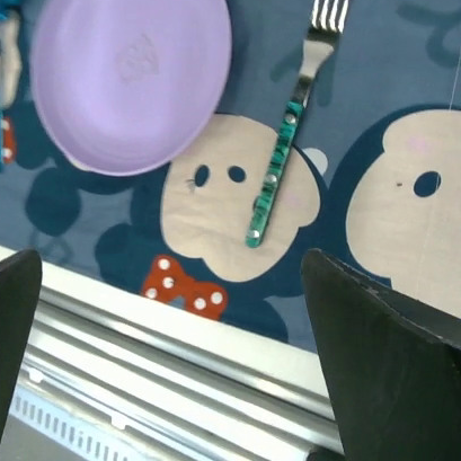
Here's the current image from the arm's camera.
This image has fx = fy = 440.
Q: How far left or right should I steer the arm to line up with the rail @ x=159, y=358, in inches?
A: Left by 0.6 in
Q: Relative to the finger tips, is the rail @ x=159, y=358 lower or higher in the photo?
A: Lower
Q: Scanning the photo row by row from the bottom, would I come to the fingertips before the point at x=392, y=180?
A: Yes
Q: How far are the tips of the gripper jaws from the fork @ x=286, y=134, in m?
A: 0.207 m
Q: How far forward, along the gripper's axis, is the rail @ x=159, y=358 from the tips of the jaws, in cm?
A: 6.2 cm
